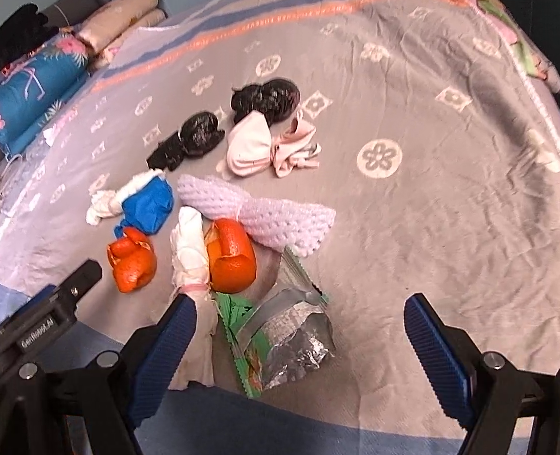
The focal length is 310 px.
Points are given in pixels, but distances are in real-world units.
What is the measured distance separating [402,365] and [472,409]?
0.366 feet

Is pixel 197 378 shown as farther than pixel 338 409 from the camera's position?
Yes

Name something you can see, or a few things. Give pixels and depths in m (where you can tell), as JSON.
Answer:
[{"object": "tissue twist", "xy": [192, 254], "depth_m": 0.230}, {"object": "foam net", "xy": [269, 215]}, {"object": "torn foil wrapper", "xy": [293, 334], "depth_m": 0.166}]

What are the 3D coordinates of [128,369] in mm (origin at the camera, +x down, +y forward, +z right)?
(41, 75, -44)

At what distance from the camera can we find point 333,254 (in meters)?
0.23

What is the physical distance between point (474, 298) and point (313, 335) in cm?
10.7

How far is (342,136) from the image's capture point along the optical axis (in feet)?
0.98

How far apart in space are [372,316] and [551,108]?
0.32 meters

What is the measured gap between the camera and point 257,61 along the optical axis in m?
0.44

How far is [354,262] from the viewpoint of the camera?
219mm

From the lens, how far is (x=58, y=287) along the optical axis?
6.48 inches

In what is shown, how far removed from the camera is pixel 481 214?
0.639 ft

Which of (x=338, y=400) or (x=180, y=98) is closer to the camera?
(x=338, y=400)

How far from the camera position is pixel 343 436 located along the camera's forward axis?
149 mm

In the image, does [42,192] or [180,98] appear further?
[42,192]

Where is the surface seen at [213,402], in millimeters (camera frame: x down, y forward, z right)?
(124, 188, -49)

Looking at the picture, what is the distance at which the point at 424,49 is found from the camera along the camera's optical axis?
0.31m

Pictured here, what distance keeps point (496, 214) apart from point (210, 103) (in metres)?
0.40
